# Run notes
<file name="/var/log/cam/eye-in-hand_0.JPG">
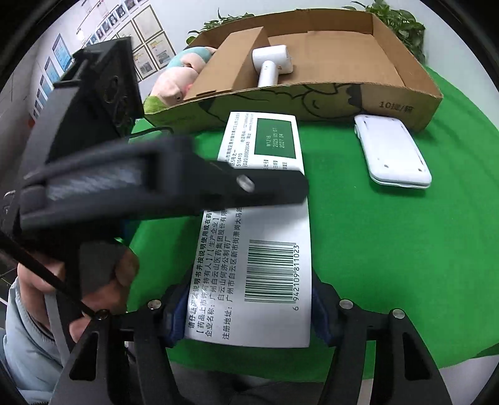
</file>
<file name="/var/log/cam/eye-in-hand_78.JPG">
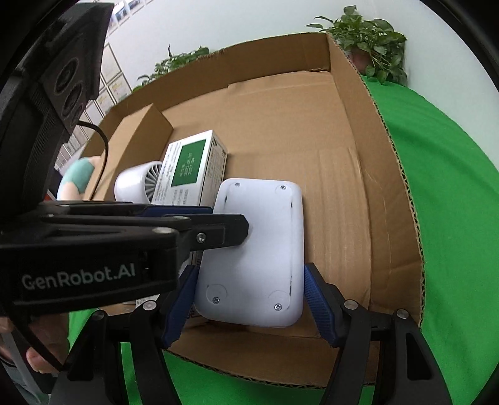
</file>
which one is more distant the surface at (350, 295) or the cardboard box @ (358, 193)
The cardboard box @ (358, 193)
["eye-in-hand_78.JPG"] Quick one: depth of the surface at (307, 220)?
6.2 in
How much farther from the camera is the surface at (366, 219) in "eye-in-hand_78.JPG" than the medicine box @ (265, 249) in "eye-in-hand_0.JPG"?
1.6 in
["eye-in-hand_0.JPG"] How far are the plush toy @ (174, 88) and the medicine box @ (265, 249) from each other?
12.0 in
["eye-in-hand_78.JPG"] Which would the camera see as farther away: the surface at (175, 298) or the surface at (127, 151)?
The surface at (127, 151)
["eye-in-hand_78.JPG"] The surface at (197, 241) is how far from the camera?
3.5 in
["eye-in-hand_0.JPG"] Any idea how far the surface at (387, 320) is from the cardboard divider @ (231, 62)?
14.2 in
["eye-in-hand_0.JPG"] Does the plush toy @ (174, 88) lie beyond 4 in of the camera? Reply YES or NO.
YES
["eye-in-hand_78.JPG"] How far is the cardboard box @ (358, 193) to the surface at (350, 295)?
3.4 in
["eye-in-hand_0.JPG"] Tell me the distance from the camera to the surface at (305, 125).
8.7 in
